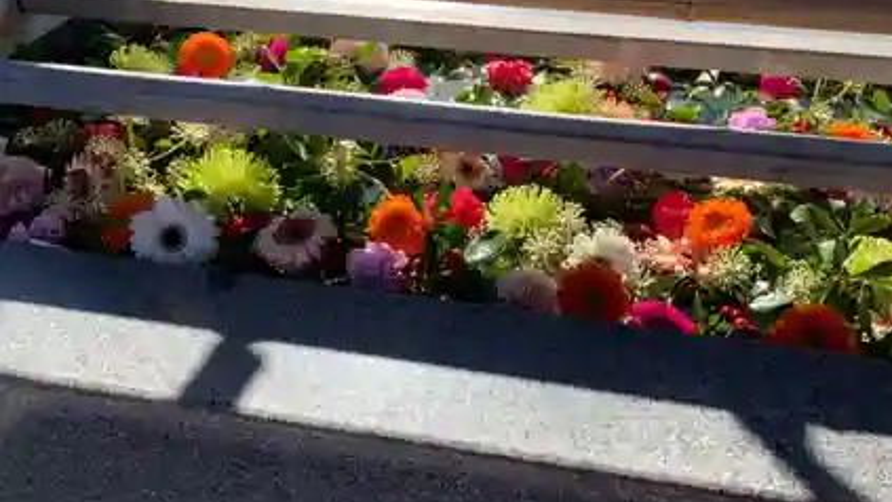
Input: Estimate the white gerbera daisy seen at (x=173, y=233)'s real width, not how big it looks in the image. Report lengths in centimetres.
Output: The span of the white gerbera daisy seen at (x=173, y=233) from edge to edge is 9 centimetres.
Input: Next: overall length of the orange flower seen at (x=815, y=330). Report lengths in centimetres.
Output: The longest visible dimension of the orange flower seen at (x=815, y=330) is 8 centimetres.
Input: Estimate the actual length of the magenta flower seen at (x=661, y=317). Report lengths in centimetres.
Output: Based on the photo, the length of the magenta flower seen at (x=661, y=317) is estimated at 7 centimetres.
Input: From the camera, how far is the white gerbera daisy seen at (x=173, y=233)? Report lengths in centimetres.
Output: The white gerbera daisy seen at (x=173, y=233) is at a depth of 213 centimetres.
